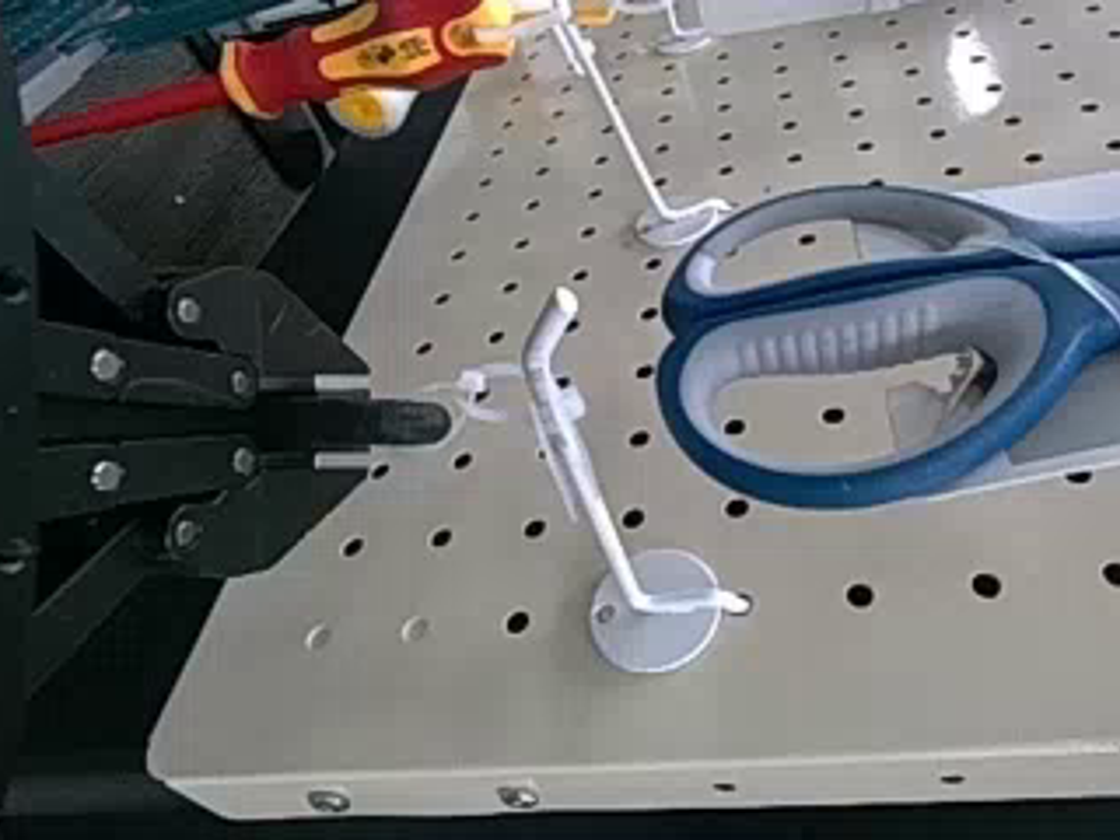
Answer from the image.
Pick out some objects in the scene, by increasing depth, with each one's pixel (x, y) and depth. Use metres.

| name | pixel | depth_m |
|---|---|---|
| white metal hook | [656, 610] | 0.185 |
| red screwdriver | [383, 43] | 0.248 |
| white metal hook | [659, 225] | 0.301 |
| white metal hook | [680, 40] | 0.421 |

